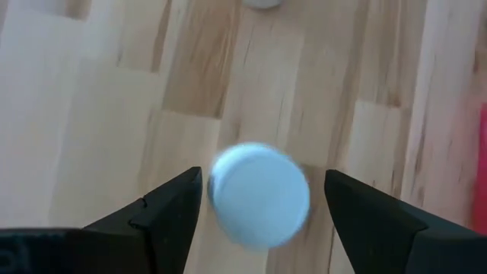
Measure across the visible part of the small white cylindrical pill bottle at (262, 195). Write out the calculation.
Actual span ≈ 3.6 cm
Endpoints: (209, 195), (309, 195)
Span in pixels = 309 - 209 = 100 px
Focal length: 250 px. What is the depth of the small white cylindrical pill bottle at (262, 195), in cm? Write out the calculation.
Depth = focal length × actual span / span in pixels = 250 × 3.6 / 100 = 9.0 cm
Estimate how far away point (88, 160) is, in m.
0.146
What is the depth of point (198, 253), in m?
0.153
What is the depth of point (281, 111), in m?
0.162
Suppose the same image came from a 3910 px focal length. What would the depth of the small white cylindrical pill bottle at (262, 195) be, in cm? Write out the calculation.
Depth = focal length × actual span / span in pixels = 3910 × 3.6 / 100 = 140.8 cm
